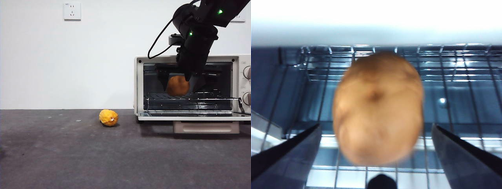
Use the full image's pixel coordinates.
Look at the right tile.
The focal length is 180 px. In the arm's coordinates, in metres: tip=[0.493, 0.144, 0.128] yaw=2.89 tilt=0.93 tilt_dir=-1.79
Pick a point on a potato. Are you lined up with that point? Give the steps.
Potato: pixel (379, 108)
Spot straight below the gripper: (381, 136)
Error right in the image ≈ 0.000 m
Error up in the image ≈ 0.007 m
Image right, in the arm's axes = (cos(yaw), sin(yaw)) = (cos(2.89), sin(2.89)) = (-0.969, 0.249)
Image up, in the arm's axes = (-sin(yaw), cos(yaw)) = (-0.249, -0.969)
Move = error right × image right + error up × image up = 0.000 × (-0.969, 0.249) + 0.007 × (-0.249, -0.969) = (-0.002, -0.007) m
Goal = tip + move = (0.493, 0.144) + (-0.002, -0.007) = (0.491, 0.137) m
Distance to move = √((-0.002)² + (-0.007)²) = 0.007 m
Lined up (within 0.02 m)? 0.007 < 0.02, so yes
